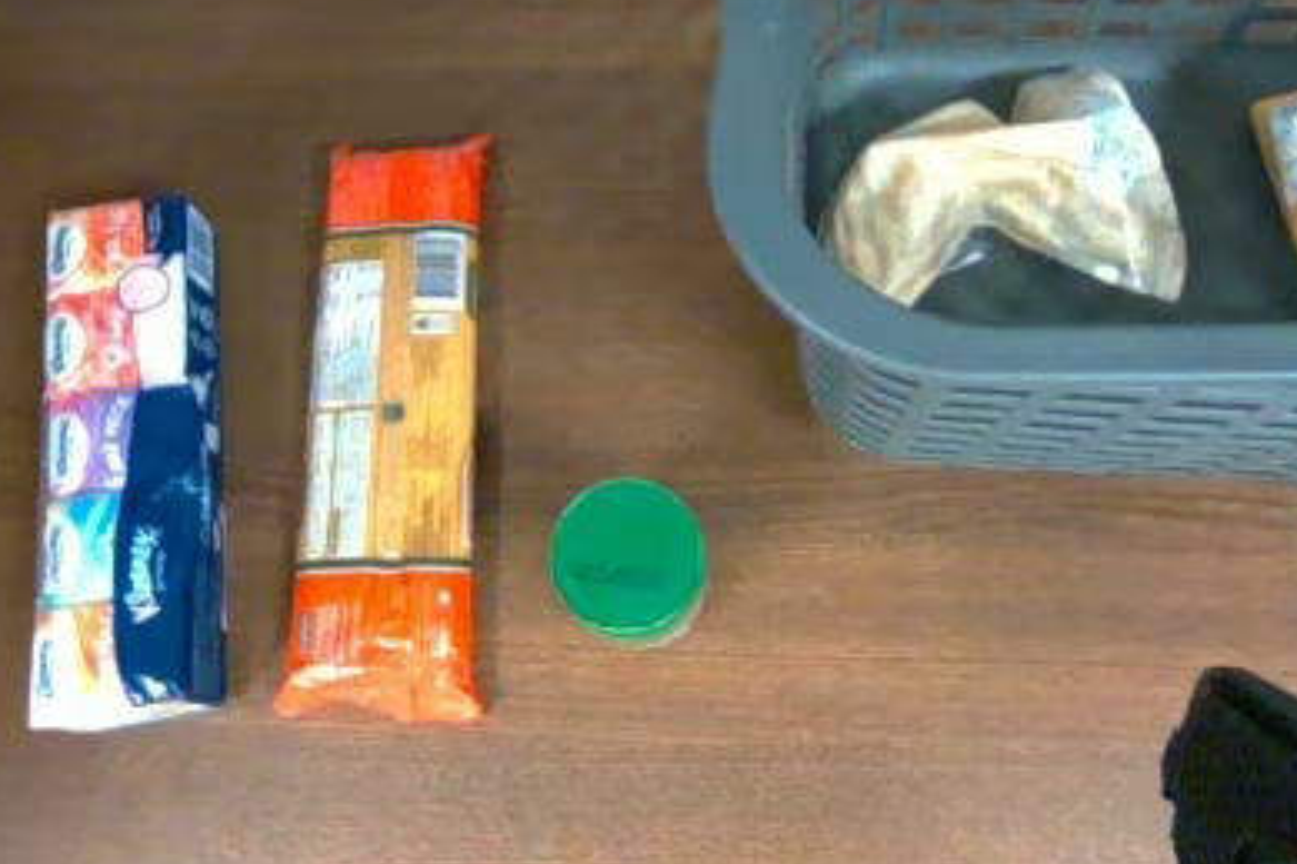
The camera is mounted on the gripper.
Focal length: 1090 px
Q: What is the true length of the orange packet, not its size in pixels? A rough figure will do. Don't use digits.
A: thirty centimetres
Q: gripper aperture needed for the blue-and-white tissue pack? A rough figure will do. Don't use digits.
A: eight centimetres
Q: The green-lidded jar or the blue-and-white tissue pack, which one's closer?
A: the green-lidded jar
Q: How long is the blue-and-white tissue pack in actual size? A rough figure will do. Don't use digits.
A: twenty-six centimetres
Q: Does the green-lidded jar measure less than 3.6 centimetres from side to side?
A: no
